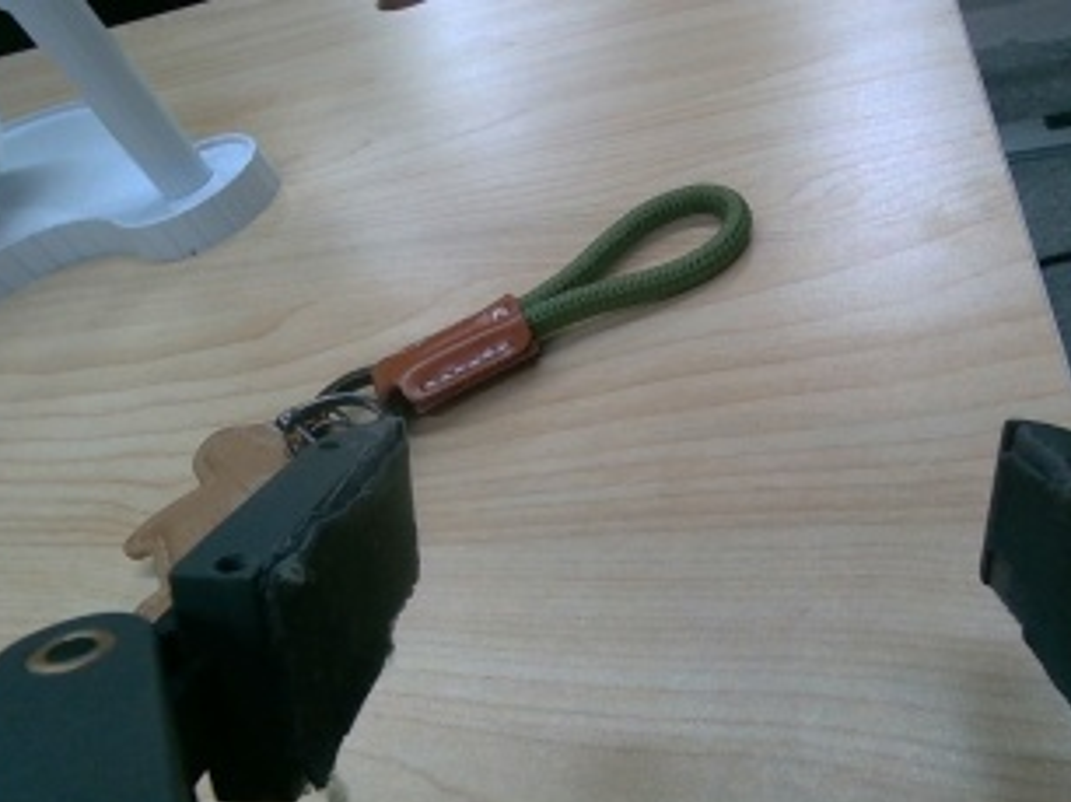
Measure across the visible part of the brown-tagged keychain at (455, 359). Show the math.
Real size ≈ 16.7 cm
Endpoints: (133, 556), (734, 190)
Size in pixels = sqrt((734 - 133)^2 + (556 - 190)^2) = 704 px
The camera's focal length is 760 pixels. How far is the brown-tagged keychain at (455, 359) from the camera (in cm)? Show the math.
Depth = focal length * real size / size in pixels = 760 * 16.7 / 704 = 18.0 cm
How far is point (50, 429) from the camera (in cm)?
22.5
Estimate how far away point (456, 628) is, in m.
0.143
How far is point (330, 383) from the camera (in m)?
0.188
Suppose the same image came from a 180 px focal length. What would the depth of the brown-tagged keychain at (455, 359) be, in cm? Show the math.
Depth = focal length * real size / size in pixels = 180 * 16.7 / 704 = 4.3 cm
